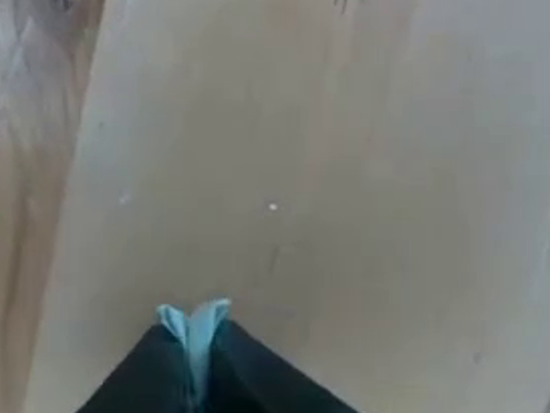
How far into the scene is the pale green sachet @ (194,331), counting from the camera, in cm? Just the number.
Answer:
10.1
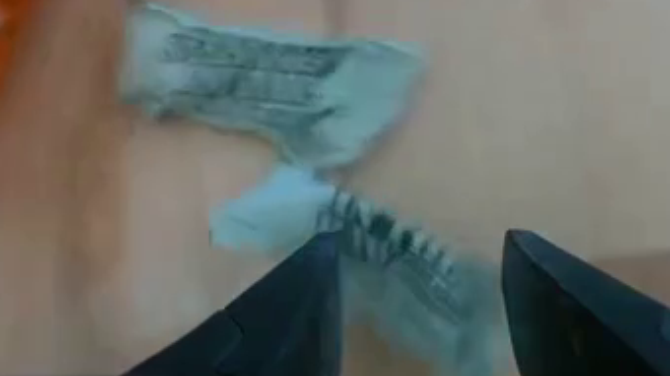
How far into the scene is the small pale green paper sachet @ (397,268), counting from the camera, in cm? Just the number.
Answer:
10.9
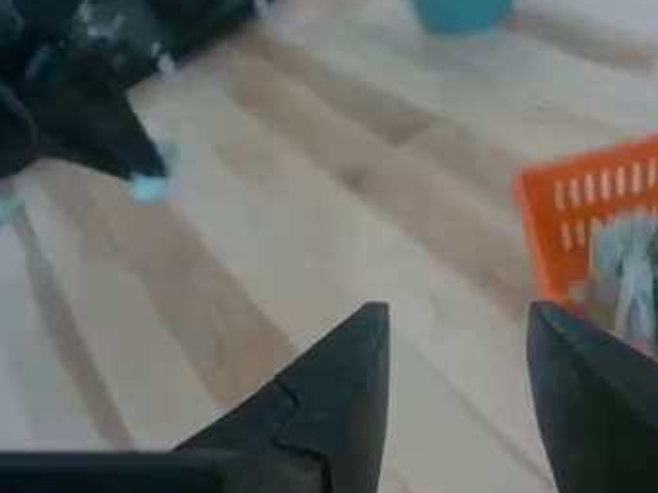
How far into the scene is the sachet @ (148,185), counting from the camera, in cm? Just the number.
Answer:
36.6
